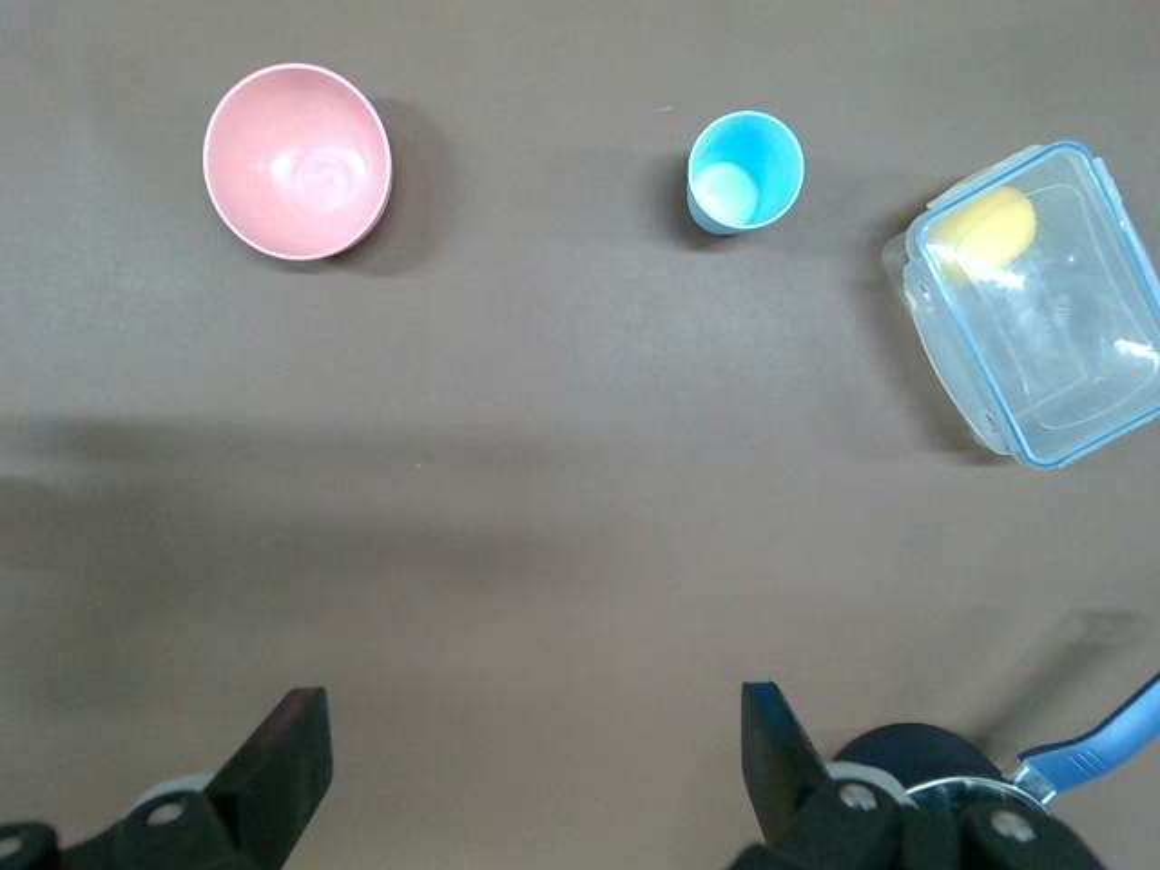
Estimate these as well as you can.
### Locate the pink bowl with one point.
<298, 164>

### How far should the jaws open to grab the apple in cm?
No apple in this image

